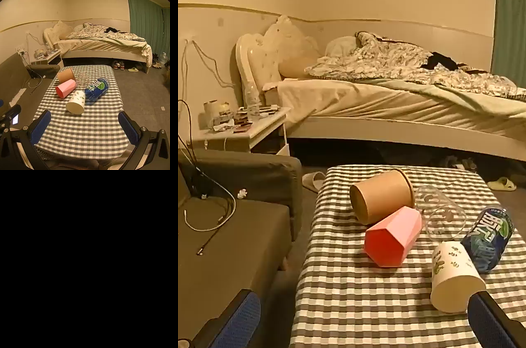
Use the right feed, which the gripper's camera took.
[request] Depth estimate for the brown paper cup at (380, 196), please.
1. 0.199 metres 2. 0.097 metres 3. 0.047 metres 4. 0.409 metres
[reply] 4. 0.409 metres
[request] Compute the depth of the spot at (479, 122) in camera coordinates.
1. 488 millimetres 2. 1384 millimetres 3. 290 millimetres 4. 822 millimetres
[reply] 2. 1384 millimetres
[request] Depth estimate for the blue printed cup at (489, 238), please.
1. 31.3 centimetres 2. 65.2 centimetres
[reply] 1. 31.3 centimetres
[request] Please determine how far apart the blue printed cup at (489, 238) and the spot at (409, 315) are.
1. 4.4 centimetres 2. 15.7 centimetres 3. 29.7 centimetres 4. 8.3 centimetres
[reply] 2. 15.7 centimetres
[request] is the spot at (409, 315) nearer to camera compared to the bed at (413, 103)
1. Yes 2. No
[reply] 1. Yes
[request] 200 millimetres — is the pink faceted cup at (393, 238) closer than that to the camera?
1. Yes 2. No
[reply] 2. No
